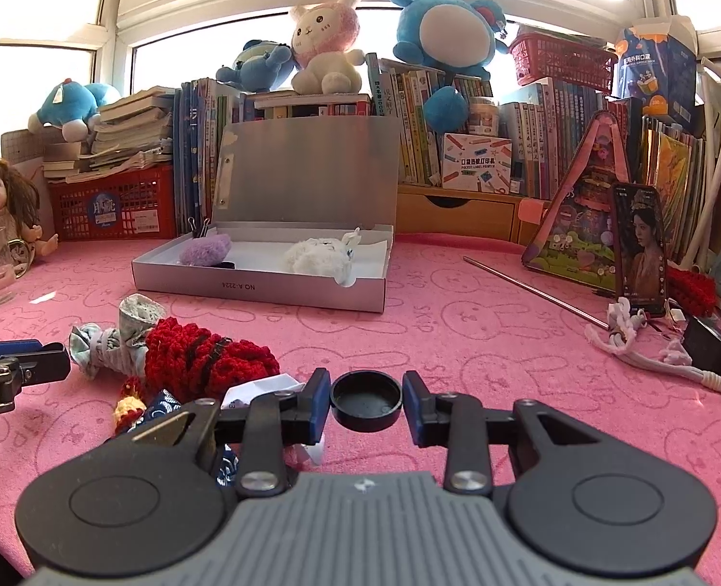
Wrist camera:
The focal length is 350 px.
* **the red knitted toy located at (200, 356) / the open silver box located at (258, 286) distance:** 6.2 inches
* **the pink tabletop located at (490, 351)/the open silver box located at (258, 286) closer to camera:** The pink tabletop
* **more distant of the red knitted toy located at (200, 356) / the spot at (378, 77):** The spot at (378, 77)
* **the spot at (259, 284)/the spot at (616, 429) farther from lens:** The spot at (259, 284)
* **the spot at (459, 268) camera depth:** 18.5 inches
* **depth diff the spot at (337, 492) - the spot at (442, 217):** -20.4 inches
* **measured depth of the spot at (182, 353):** 7.6 inches
